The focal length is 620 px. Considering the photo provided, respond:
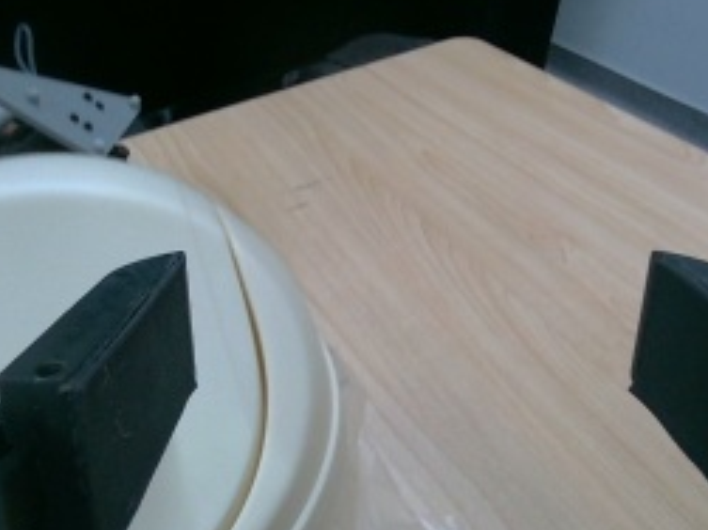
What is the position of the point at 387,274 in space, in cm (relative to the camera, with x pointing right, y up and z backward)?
(2.2, -0.6, -39.0)

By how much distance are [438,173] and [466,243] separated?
84mm

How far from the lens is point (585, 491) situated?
280 mm

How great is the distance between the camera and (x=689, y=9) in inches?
54.98

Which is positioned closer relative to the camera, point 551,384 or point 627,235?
point 551,384

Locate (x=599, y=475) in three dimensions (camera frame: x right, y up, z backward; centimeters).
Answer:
(11.4, -9.8, -28.6)

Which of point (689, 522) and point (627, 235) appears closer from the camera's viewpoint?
point (689, 522)

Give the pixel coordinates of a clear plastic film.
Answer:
(396, 528)

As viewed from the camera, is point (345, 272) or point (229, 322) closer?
point (229, 322)

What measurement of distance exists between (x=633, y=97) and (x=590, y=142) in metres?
1.290

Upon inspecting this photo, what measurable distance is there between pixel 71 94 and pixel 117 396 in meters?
0.268

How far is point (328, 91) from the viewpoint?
572mm

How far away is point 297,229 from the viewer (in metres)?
0.426

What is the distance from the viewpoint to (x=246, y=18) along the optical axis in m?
1.198

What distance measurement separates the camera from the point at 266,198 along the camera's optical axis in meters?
0.453

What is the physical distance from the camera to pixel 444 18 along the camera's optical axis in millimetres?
1505

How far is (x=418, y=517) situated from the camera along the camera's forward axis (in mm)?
265

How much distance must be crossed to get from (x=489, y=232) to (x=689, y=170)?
177mm
